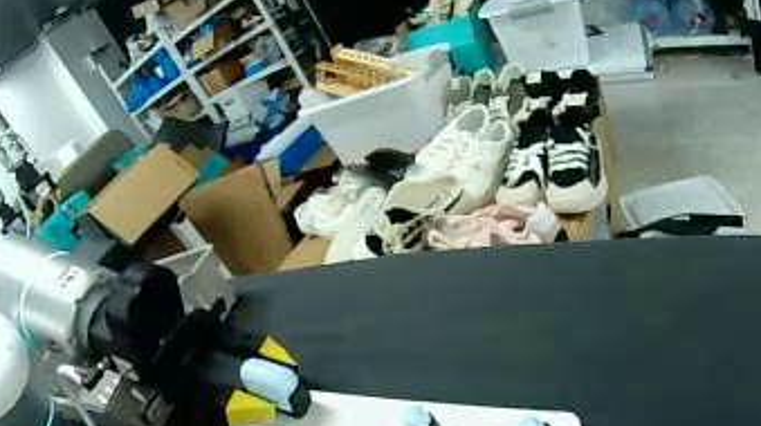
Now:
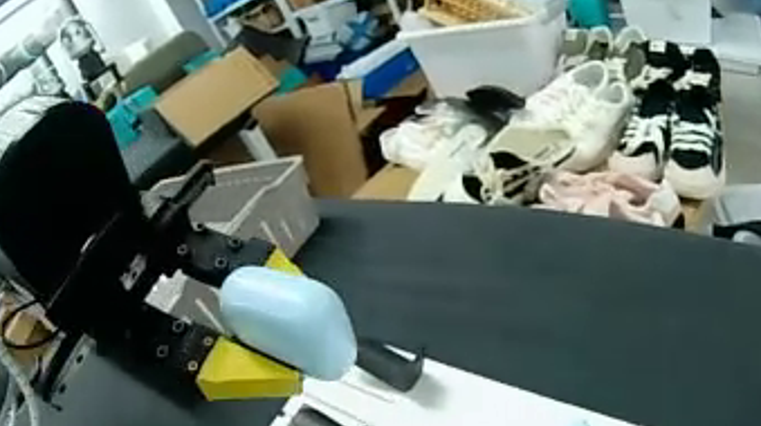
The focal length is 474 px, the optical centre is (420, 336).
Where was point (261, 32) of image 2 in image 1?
[182, 121]
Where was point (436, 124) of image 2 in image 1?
[341, 192]
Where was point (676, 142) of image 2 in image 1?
[554, 165]
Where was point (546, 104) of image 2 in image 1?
[434, 155]
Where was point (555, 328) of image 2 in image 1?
[414, 347]
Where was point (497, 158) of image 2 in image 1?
[391, 214]
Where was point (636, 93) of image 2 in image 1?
[518, 126]
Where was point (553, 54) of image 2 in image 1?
[440, 106]
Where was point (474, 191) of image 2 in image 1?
[376, 248]
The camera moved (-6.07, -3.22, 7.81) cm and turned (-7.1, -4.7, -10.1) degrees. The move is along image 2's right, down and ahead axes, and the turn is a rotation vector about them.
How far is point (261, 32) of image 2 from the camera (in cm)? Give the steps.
Match in image 1: (182, 121)
Lens distortion: too large to triangulate
Estimated depth ~ 338.9 cm
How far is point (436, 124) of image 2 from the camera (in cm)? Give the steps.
Match in image 1: (341, 192)
Lens distortion: too large to triangulate
Estimated depth ~ 97.4 cm
